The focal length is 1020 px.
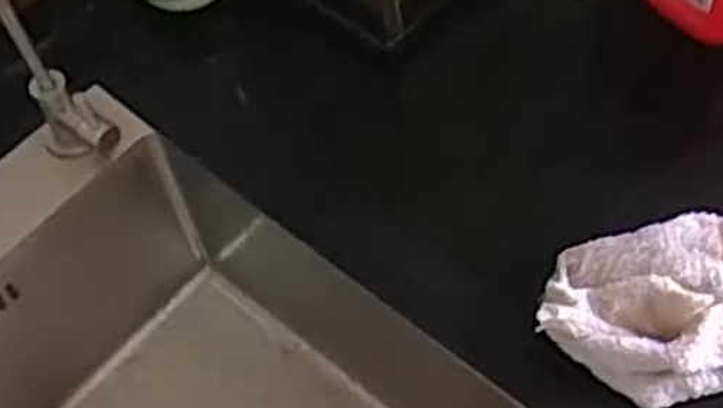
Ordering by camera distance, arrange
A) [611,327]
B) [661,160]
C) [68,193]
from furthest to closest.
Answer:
[661,160] → [68,193] → [611,327]

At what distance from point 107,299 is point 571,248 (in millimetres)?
357

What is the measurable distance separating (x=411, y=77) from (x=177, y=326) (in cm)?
27.4

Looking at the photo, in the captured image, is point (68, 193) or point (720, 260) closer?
point (720, 260)

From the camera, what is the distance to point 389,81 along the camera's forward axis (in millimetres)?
719

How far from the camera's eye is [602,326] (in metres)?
0.563

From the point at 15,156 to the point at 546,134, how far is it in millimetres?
407

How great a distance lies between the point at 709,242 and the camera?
1.897 feet

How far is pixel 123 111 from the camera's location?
0.698 meters

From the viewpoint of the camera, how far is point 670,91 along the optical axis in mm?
763

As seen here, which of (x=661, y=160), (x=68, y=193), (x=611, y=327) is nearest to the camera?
(x=611, y=327)

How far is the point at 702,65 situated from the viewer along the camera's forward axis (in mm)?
743

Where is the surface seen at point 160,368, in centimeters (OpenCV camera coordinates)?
(-15.4, 12.6, 79.0)

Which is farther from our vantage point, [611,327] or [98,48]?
[98,48]

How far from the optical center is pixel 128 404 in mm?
778

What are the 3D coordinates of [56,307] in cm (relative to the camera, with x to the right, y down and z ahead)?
(-21.3, 7.2, 72.4)

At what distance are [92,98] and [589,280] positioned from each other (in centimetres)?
35.7

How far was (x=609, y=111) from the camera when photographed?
0.795m

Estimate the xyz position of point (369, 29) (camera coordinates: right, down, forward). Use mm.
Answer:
(6, -123, 715)

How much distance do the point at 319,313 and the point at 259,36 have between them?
0.220 m

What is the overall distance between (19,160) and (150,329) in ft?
0.590

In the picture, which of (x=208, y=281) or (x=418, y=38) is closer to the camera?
(x=418, y=38)

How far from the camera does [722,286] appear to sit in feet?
1.878
